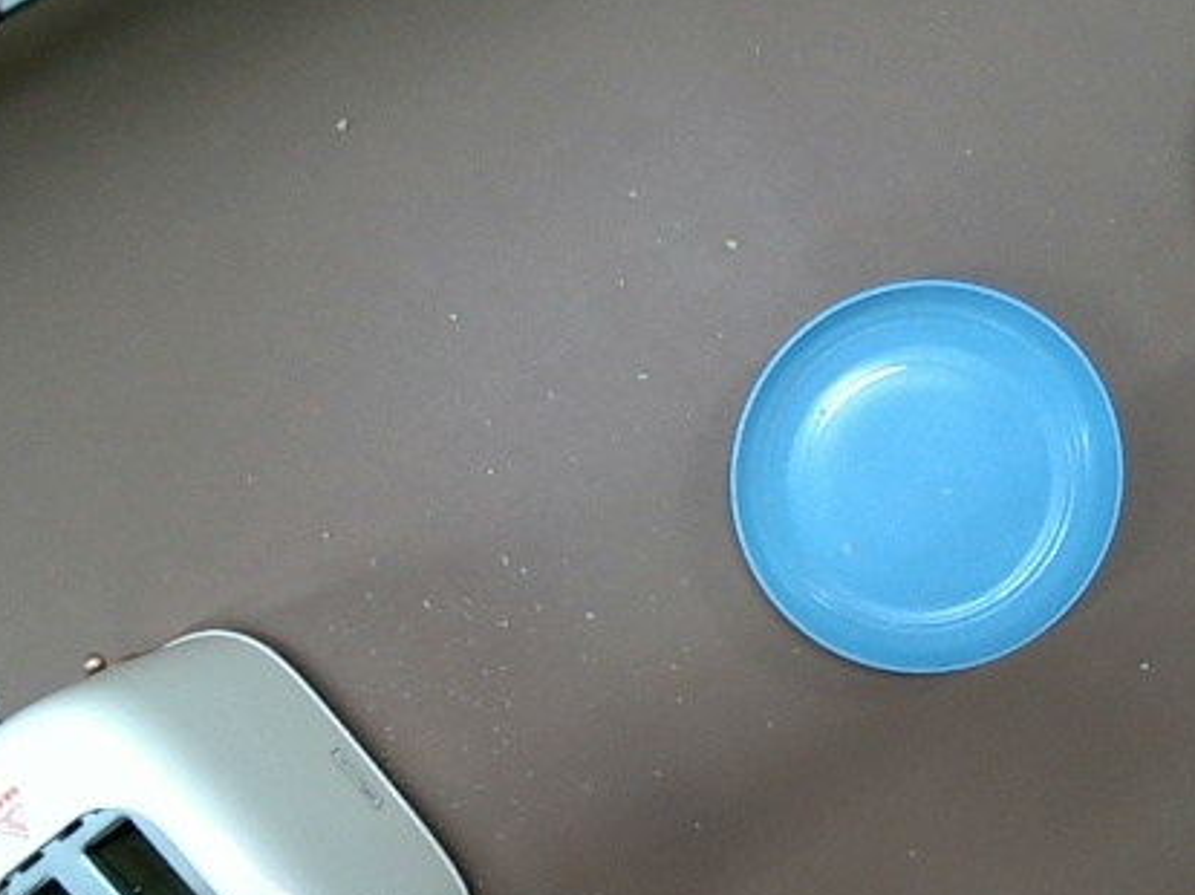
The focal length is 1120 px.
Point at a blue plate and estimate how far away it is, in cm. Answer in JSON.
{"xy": [928, 457], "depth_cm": 57.8}
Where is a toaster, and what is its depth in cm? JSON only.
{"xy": [186, 798], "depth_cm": 45.1}
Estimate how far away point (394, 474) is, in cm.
59.1
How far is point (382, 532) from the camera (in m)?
0.595
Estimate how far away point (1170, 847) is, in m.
0.610
